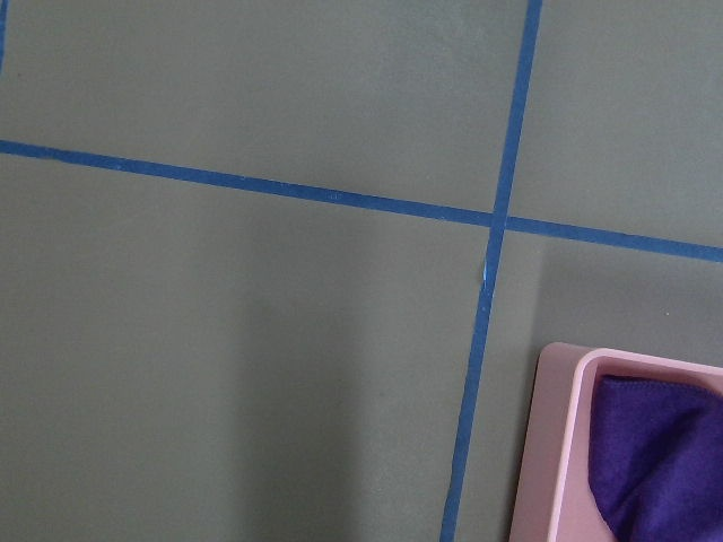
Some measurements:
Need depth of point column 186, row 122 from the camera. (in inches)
15.6
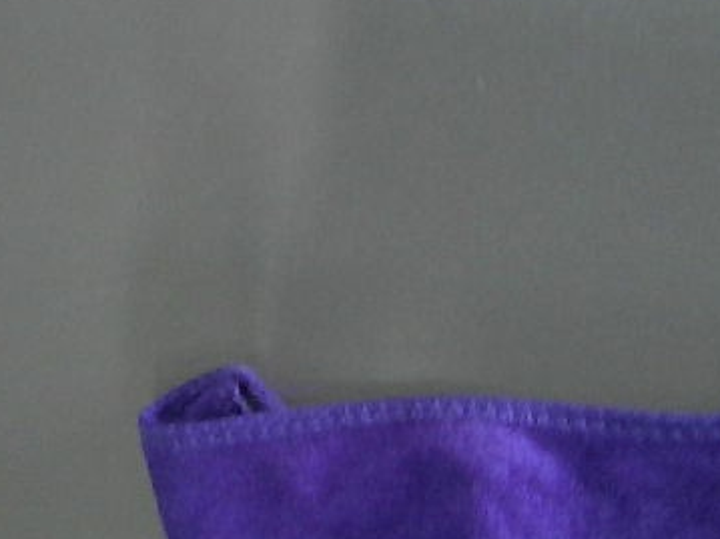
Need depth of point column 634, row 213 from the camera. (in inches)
8.4
